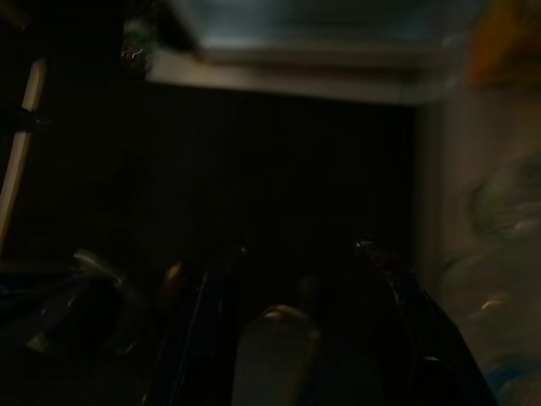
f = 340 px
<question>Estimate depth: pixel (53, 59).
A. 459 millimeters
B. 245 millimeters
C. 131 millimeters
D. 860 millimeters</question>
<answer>D.</answer>
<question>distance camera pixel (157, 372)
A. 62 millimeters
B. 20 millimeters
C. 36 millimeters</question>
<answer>A.</answer>
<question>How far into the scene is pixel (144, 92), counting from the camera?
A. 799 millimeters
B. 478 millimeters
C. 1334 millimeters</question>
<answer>A.</answer>
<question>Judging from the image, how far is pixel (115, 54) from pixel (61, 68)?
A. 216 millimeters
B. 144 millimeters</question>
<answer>B.</answer>
